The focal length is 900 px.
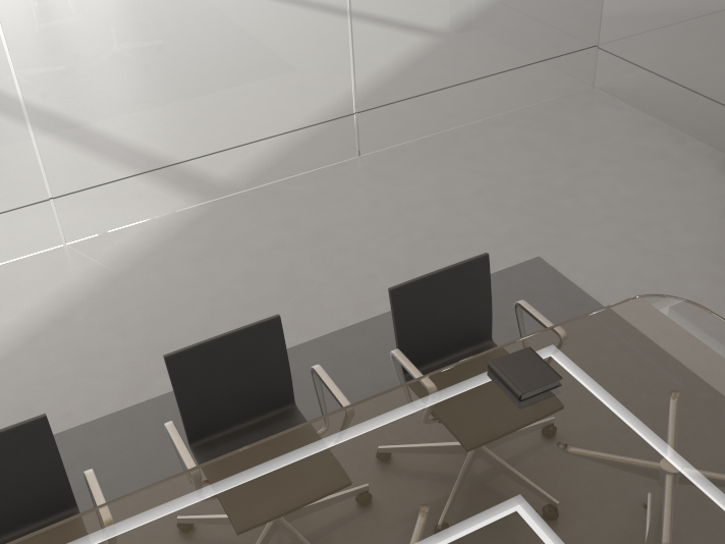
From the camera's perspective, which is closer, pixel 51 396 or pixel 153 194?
pixel 51 396

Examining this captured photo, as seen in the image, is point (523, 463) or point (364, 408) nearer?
point (523, 463)

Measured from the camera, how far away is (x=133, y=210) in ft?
17.0

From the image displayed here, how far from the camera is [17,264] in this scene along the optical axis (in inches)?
195

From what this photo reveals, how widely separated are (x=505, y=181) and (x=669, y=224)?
979 millimetres

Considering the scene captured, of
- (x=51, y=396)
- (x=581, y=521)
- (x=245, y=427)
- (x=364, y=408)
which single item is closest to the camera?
(x=581, y=521)

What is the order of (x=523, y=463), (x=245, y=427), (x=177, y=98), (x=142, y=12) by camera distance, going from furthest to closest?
(x=177, y=98)
(x=142, y=12)
(x=245, y=427)
(x=523, y=463)

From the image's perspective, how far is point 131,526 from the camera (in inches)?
97.3

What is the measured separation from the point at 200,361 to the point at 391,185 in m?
2.64

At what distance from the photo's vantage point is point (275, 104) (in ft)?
17.3

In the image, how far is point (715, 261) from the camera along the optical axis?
4.61 m

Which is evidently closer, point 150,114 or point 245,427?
point 245,427

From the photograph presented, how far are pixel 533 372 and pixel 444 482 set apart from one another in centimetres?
52

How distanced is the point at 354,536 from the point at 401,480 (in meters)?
0.23

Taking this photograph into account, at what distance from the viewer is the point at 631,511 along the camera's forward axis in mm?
2425

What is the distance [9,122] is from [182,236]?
3.54 ft

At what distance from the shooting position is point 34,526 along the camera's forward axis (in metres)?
2.86

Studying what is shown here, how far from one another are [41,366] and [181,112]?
5.38 feet

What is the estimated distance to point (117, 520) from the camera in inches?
98.1

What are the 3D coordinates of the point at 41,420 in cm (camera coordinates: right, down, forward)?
(-99, 45, 274)

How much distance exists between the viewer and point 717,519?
7.85ft

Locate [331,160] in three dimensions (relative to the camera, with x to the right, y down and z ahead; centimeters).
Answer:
(-19, -69, 567)

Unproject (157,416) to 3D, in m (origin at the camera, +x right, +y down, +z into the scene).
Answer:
(-0.89, 0.62, 3.88)
